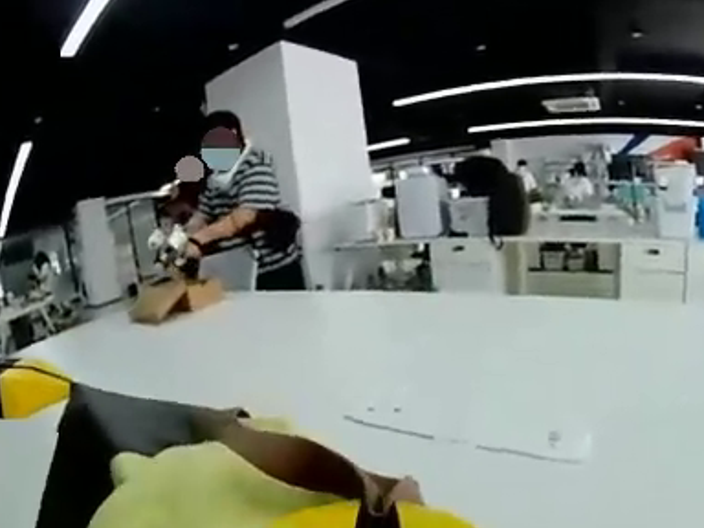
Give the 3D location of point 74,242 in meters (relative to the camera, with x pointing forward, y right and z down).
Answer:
(4.926, -4.294, -0.493)

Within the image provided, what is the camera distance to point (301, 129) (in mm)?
2927

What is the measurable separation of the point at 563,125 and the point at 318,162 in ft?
14.53

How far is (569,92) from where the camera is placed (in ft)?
16.37

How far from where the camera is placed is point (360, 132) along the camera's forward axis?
3.47 meters

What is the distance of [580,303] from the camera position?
76.9 centimetres

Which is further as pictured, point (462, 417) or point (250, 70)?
point (250, 70)

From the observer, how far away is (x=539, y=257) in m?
4.41

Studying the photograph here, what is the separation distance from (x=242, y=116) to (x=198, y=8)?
1064 millimetres

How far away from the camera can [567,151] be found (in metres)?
5.04

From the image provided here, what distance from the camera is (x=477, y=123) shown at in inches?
232.19

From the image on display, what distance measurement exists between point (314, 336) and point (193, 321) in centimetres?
50.4

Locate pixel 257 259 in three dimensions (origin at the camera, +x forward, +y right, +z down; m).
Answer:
(1.537, -0.379, -0.023)

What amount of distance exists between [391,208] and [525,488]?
8.455 ft

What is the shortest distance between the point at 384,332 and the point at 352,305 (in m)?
0.25

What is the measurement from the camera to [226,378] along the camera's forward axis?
0.65 m

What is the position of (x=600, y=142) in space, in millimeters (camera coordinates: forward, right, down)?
(4717, 3593, -1945)

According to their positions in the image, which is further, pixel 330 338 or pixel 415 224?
pixel 415 224

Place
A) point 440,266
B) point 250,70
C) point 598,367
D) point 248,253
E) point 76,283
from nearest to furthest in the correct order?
1. point 598,367
2. point 248,253
3. point 440,266
4. point 250,70
5. point 76,283

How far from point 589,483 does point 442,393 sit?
0.25 metres

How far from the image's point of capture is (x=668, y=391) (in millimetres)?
368

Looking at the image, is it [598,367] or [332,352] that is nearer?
[598,367]

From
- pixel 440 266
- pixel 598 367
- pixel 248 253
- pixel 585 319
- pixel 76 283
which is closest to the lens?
pixel 598 367
